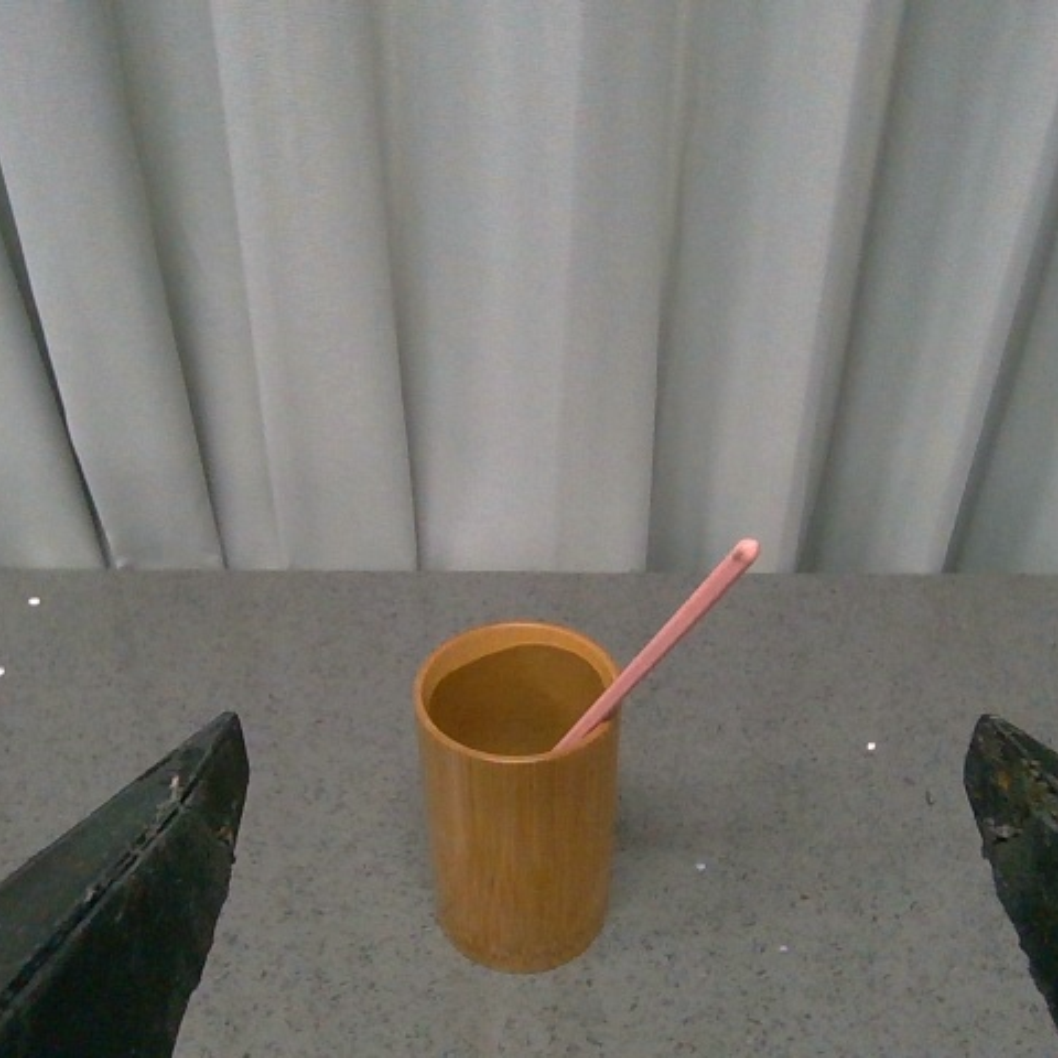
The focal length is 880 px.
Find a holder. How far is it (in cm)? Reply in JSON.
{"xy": [516, 838], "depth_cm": 33.3}
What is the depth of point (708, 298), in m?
0.58
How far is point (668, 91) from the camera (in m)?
0.50
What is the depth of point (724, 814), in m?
0.45
